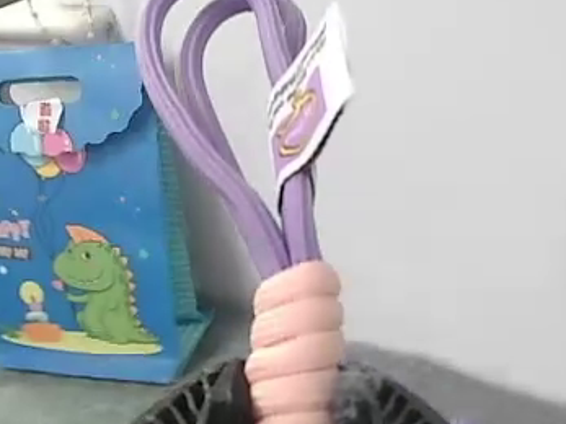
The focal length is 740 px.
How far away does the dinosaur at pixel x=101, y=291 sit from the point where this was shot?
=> About 23 inches.
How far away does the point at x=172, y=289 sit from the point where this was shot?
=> About 23 inches.
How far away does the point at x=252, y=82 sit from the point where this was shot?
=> About 21 inches.
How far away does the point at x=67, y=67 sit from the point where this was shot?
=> About 22 inches.
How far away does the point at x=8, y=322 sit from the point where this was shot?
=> About 25 inches.
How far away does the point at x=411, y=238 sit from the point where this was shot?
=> About 20 inches.
